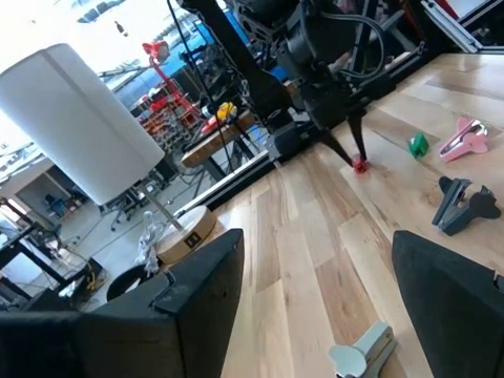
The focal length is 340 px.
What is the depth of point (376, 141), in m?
0.571
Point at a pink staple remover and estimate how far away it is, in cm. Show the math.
Pixel: (467, 142)
Edge pixels: (448, 140), (487, 130)
Size in the image = √((487 − 448)² + (140 − 130)²) = 40 px
Actual size ≈ 4.5 cm
Distance = focal length × actual size ÷ size in the image = 340 × 4.5 ÷ 40 = 38.2 cm
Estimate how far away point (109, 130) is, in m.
0.579
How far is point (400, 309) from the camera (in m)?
0.285
